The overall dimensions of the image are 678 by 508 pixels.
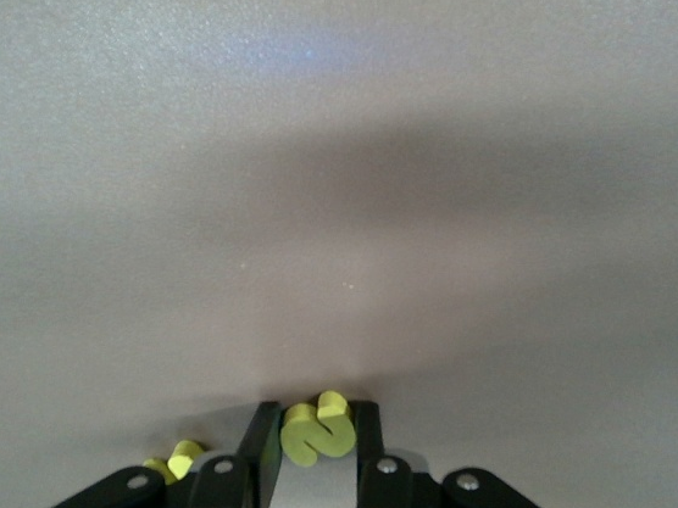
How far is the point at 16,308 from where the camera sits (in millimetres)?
148

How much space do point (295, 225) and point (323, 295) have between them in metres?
0.023

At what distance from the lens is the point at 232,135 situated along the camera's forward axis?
0.435 feet

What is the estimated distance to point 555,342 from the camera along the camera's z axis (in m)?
0.150

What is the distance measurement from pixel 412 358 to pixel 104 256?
0.100m

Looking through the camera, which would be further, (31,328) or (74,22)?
(31,328)

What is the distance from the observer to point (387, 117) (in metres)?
0.131

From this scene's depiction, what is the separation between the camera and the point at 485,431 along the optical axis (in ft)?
0.522

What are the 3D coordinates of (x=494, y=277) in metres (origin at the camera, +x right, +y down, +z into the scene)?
(0.048, 0.007, 0.143)

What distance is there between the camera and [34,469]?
16.5cm

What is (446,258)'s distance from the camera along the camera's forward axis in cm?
14.2

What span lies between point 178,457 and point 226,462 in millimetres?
46

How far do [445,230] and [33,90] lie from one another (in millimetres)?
121

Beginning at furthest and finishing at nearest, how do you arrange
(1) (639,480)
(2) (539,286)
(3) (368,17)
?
(1) (639,480) > (2) (539,286) > (3) (368,17)

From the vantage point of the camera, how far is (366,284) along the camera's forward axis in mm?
145

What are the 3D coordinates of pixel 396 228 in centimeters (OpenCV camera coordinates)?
(1.7, -0.8, 14.0)

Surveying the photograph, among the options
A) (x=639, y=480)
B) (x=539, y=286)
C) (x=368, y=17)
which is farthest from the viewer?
(x=639, y=480)

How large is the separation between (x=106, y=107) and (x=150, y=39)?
0.022m

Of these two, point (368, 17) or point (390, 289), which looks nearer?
point (368, 17)

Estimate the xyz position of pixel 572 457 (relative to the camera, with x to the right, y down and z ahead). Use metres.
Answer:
(0.083, 0.072, 0.162)

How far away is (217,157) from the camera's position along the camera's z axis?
13.4 cm

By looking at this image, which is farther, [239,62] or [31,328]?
[31,328]

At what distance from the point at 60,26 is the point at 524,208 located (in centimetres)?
13.6
